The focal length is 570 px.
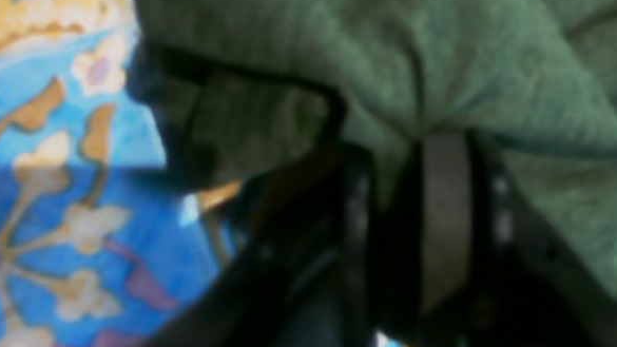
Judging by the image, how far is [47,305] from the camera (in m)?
0.152

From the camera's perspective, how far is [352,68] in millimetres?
118

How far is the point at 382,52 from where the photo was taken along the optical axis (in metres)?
0.121

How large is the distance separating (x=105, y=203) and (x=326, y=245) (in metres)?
0.083

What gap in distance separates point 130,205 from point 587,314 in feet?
0.388

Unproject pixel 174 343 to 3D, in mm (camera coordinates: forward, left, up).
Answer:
(72, 16, -20)

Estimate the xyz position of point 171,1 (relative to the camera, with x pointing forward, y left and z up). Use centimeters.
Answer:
(13.9, 2.9, 3.8)

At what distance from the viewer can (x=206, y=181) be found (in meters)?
0.148

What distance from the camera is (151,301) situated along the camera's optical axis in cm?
15.4

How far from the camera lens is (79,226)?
0.505 ft

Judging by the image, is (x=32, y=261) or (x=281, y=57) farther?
(x=32, y=261)

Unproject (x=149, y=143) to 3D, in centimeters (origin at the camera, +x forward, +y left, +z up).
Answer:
(15.6, 3.9, 0.7)

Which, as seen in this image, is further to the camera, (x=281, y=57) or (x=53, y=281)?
(x=53, y=281)

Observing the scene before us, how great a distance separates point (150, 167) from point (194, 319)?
0.086 m

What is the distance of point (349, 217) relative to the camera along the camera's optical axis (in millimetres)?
93

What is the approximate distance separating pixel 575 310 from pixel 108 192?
0.120 metres

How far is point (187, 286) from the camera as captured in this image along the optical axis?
0.155 m

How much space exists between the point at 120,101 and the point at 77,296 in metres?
0.049

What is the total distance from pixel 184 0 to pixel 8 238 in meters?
0.071

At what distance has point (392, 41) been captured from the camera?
0.399 ft
